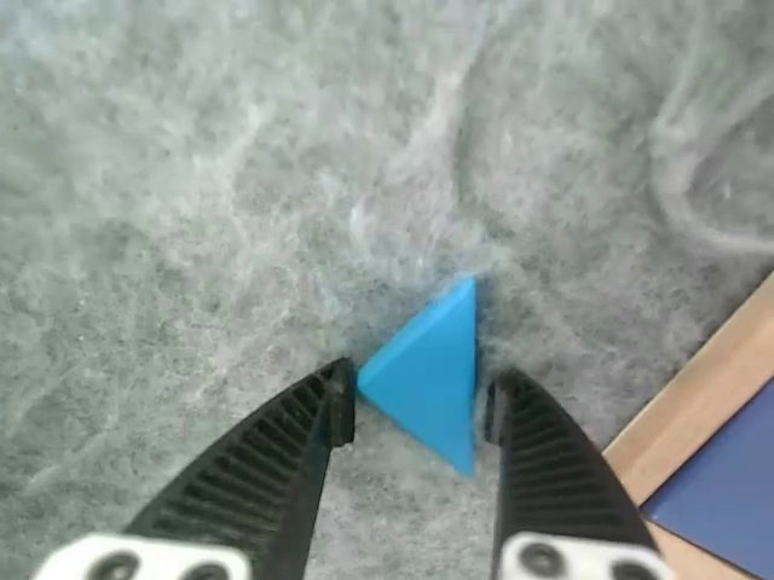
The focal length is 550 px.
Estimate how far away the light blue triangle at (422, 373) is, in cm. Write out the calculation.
Physical span ~ 2.5 cm
Opposite edges: (360, 371), (477, 376)
Span in pixels = sqrt((477 - 360)**2 + (376 - 371)**2) = 117 px
Distance = focal length * physical span / span in pixels = 550 * 2.5 / 117 = 11.8 cm
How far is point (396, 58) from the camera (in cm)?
10.0
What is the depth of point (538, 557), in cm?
7.5
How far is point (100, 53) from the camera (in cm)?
10.1
